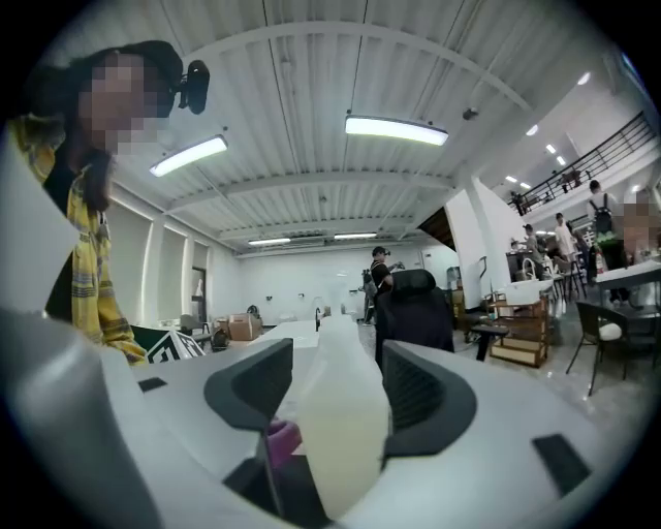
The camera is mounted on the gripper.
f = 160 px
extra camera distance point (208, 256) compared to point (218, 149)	2.85 meters.
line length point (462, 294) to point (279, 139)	4.12 meters.
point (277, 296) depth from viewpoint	4.92 meters.
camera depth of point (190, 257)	3.35 meters.
